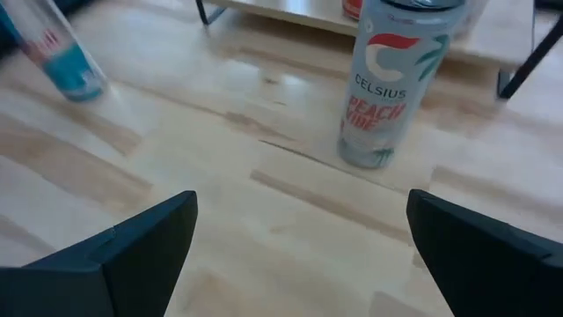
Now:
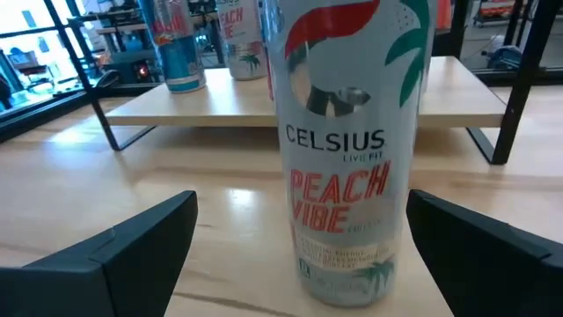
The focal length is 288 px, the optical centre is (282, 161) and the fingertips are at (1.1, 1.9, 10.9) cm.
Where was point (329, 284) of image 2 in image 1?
[356, 154]
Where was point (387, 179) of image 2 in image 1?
[401, 112]
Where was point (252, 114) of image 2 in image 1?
[318, 18]
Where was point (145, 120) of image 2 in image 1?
[233, 5]
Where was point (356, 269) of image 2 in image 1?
[372, 150]
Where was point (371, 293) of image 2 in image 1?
[377, 162]
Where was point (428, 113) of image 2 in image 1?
[469, 52]
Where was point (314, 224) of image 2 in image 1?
[357, 124]
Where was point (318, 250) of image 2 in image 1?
[354, 137]
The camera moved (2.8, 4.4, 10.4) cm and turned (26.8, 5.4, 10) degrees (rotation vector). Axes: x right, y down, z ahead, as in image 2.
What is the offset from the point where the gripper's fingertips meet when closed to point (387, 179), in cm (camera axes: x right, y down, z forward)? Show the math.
Match in image 1: (401, 112)
Lens distortion: small
Without the rotation = (401, 112) rotated by (-26.8, -5.4, -10) degrees = (373, 231)
Parallax in y = 231 - 179 = 52 px
Pixels from centre = 231 - 161 = 70 px
Depth = (focal length × move down - pixels from centre × move ahead) / parallax = (288 × 4.4 - 70 × 10.4) / 52 = (1267.2 - 728) / 52 = 539.2 / 52 = 10.4 cm
Right of the camera = (x - centre x) × depth / focal length = (387 - 282) × 10.4 / 288 = 3.8 cm
Down from the camera = (y - centre y) × depth / focal length = (179 - 161) × 10.4 / 288 = 0.7 cm
From the fingertips = (right, down, depth) - fingertips = (3.8, 0.7, 10.4) - (1.1, 1.9, 10.9) = (2.7, -1.2, -0.5) cm
Is that point where the fingertips would close? maybe
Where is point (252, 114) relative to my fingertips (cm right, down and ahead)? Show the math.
Match in image 1: (318, 18)
Lens distortion: small
Without the rotation = (318, 18) rotated by (-26.8, -5.4, -10) degrees = (277, 161)
Parallax in y = 161 - 114 = 47 px
Pixels from centre = 161 - 161 = 0 px
Depth = (focal length × move down - pixels from centre × move ahead) / parallax = (288 × 4.4 - 0 × 10.4) / 47 = (1267.2 - 0) / 47 = 1267.2 / 47 = 27.0 cm
Right of the camera = (x - centre x) × depth / focal length = (252 - 282) × 27.0 / 288 = -2.8 cm
Down from the camera = (y - centre y) × depth / focal length = (114 - 161) × 27.0 / 288 = -4.4 cm
From the fingertips = (right, down, depth) - fingertips = (-2.8, -4.4, 27.0) - (1.1, 1.9, 10.9) = (-3.9, -6.3, 16.1) cm
Is that point where the fingertips would close? no
